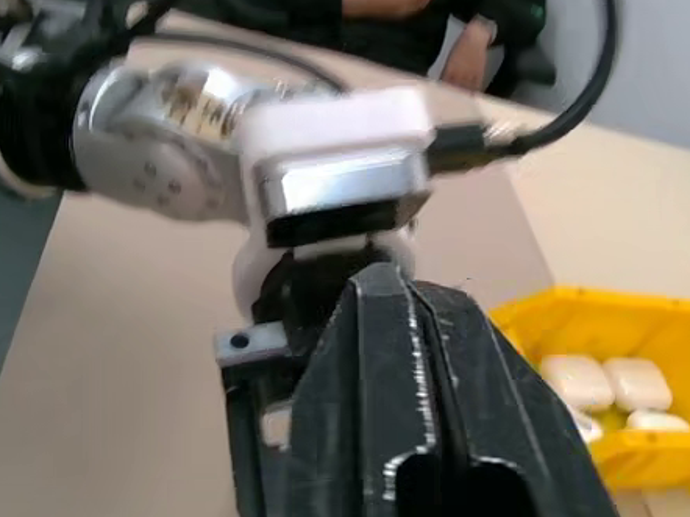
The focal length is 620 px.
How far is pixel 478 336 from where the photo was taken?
73 mm

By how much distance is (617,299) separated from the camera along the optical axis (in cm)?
41.8

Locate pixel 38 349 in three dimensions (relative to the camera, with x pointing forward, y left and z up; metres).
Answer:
(0.339, 0.167, -0.050)

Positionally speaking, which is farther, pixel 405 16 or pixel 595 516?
pixel 405 16

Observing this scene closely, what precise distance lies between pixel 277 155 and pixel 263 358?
2.52 inches

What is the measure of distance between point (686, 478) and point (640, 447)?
0.09 metres

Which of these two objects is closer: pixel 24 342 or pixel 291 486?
pixel 291 486

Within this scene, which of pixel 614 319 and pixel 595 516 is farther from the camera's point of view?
pixel 614 319

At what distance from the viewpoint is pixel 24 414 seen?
31.4cm

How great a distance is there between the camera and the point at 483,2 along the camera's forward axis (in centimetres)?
113.6

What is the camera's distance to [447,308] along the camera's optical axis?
77mm

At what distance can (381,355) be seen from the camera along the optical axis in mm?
67

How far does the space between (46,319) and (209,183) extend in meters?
0.16

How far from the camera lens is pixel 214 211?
28.1 cm

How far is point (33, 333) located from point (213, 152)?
0.566 feet

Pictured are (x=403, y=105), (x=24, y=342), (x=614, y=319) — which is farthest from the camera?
(x=614, y=319)

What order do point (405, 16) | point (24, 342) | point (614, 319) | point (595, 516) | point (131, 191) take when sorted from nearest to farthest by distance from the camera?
point (595, 516) → point (131, 191) → point (24, 342) → point (614, 319) → point (405, 16)

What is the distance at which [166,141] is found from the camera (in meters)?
0.26

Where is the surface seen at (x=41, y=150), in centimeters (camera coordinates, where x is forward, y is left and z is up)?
(28.2, 13.8, 4.9)

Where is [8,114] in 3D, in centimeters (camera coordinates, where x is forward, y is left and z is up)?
(27.7, 15.1, 6.4)

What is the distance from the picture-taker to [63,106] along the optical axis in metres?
0.27

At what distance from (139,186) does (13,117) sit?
0.07 meters
